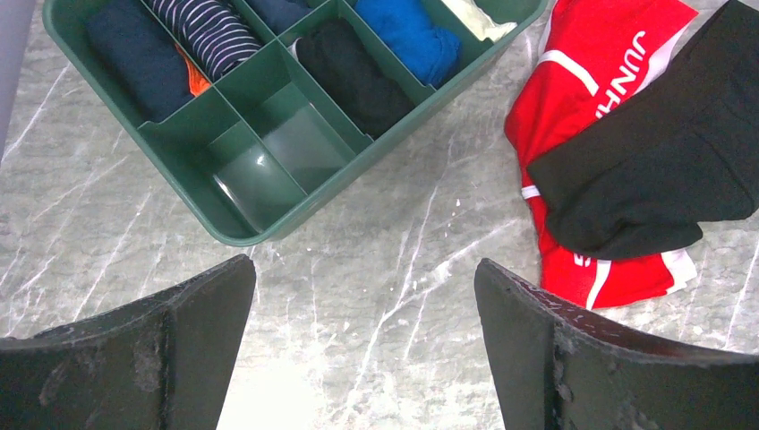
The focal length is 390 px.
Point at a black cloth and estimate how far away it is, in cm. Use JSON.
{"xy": [654, 174], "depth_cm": 31.9}
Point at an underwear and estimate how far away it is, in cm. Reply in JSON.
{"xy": [604, 33], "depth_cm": 33.7}
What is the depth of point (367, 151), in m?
0.264
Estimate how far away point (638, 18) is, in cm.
34.5
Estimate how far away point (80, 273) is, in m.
0.324
